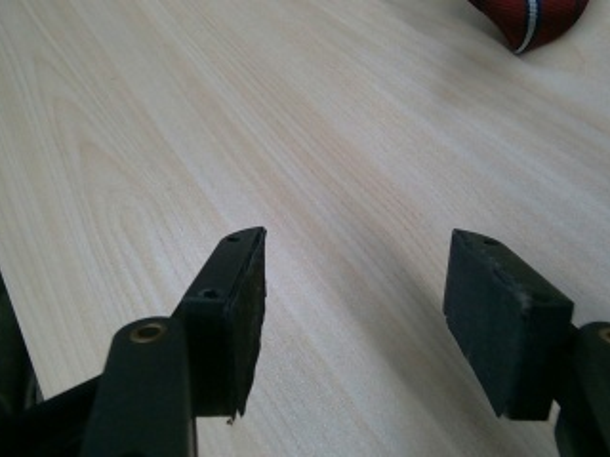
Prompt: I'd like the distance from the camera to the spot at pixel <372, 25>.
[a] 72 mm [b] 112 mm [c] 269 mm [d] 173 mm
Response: [d]

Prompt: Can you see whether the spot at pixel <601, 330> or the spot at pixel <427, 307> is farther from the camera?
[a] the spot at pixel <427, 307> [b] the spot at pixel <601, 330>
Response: [a]

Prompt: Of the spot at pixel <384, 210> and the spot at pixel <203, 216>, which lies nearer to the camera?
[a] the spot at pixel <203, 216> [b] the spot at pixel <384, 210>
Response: [b]

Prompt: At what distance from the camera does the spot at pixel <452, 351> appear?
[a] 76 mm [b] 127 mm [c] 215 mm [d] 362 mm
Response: [b]

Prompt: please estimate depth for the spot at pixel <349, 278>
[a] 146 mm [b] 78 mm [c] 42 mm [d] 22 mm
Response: [a]

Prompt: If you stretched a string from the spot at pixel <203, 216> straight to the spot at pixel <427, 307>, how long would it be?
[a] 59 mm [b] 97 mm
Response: [b]

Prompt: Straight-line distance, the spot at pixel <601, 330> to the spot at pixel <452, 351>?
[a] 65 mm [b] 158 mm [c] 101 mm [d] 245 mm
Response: [a]

